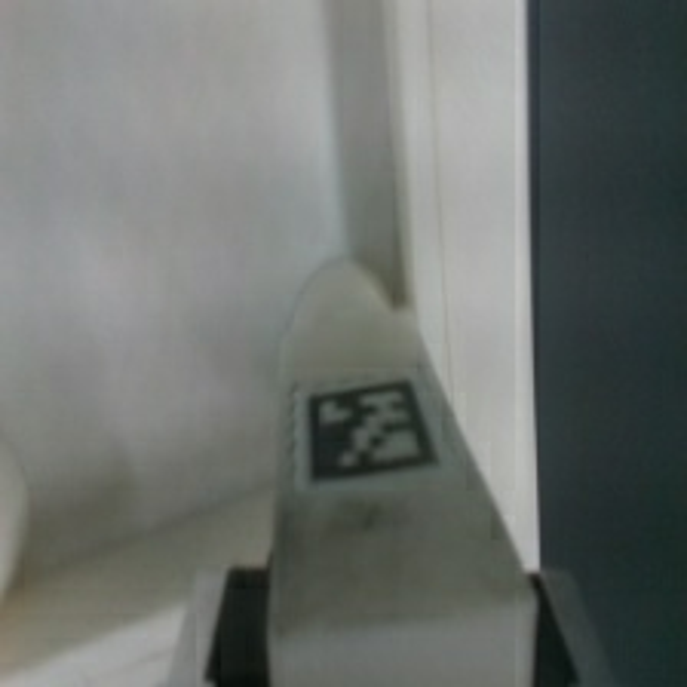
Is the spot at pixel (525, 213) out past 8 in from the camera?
Nope

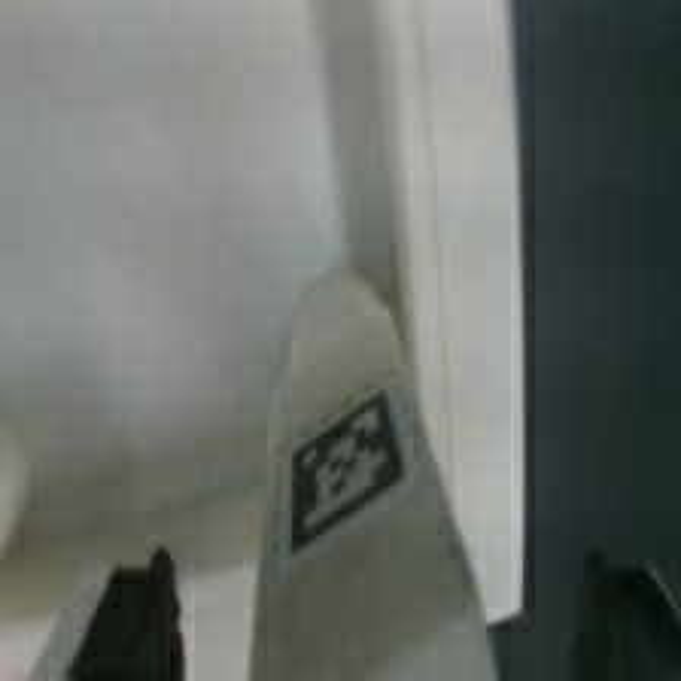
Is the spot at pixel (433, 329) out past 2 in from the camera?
Yep

